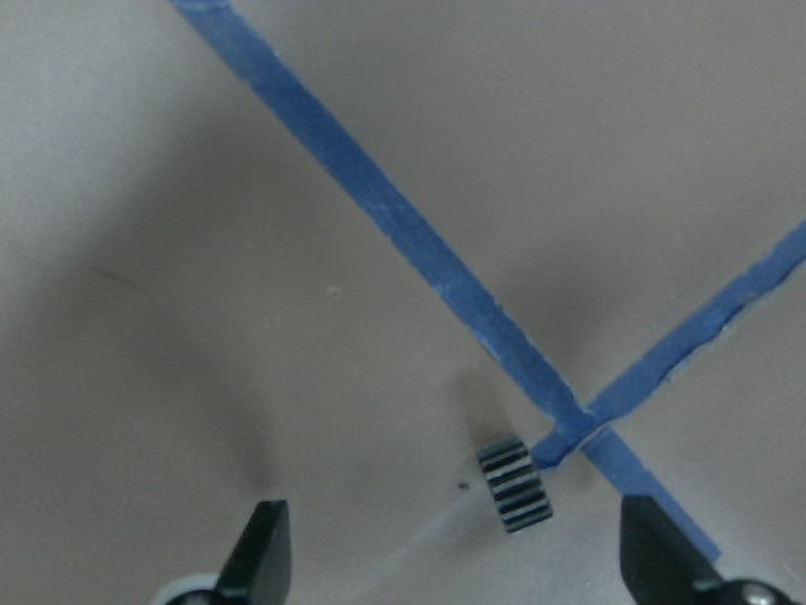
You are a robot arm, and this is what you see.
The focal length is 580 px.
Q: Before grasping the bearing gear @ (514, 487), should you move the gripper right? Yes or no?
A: Yes
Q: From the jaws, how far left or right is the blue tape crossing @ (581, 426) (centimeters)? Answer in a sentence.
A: Centering the tool tip on the blue tape crossing @ (581, 426) calls for a sideways translation of 3.4 centimeters to the right.
